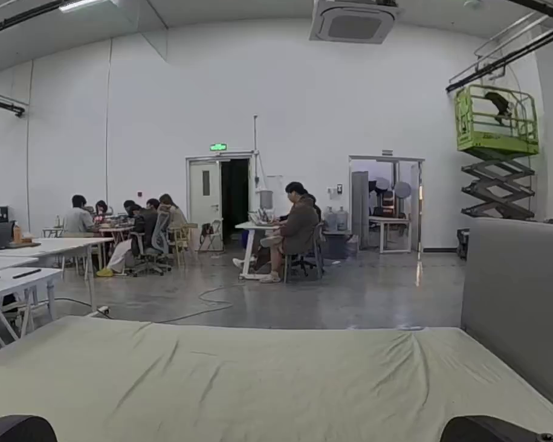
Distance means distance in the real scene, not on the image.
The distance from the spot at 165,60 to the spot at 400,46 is five hundred thirty-nine centimetres.
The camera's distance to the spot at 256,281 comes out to four hundred sixty-three centimetres.
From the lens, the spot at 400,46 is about seven hundred nine centimetres away.
